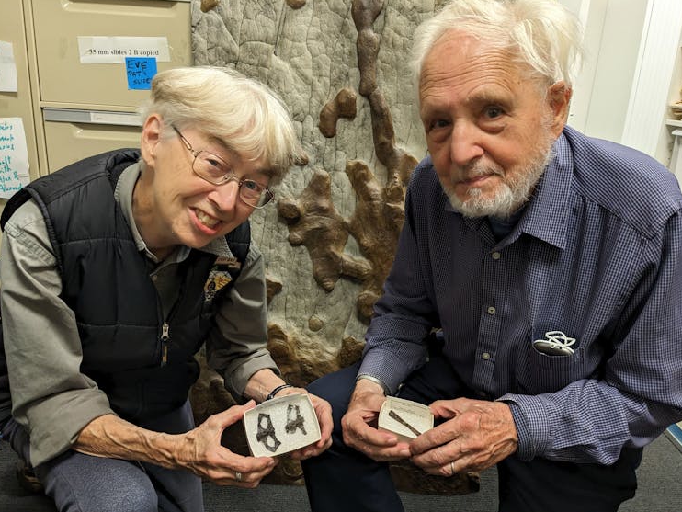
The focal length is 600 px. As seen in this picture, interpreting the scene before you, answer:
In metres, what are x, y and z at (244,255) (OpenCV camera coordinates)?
(-0.24, 0.00, 1.52)

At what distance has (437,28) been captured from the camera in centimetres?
128

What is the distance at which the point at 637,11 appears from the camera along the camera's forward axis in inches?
99.7

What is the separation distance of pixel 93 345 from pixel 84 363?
60 millimetres

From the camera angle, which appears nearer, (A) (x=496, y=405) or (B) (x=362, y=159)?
(A) (x=496, y=405)

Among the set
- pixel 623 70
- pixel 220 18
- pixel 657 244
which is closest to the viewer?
pixel 657 244

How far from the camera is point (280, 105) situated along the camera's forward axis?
1375 millimetres

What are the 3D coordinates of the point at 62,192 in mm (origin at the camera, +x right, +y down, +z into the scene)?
(-598, -136, 1285)

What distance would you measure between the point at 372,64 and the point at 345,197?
464 millimetres

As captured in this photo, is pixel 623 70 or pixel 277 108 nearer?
pixel 277 108

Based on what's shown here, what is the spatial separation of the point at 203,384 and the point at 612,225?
5.30 feet

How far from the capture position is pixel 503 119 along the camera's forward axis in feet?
4.07

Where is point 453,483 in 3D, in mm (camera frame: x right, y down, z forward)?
(418, 842, 2221)

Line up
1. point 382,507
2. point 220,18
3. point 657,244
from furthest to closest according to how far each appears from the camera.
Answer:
1. point 220,18
2. point 382,507
3. point 657,244

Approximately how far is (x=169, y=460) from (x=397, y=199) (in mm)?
1177

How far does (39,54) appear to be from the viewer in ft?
7.08

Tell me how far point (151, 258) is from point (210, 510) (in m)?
1.11

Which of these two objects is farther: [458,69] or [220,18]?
[220,18]

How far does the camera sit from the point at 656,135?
108 inches

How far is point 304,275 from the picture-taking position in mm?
2242

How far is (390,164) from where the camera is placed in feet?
6.86

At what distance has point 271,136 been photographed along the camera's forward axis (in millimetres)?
1308

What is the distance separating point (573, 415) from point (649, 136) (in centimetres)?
193
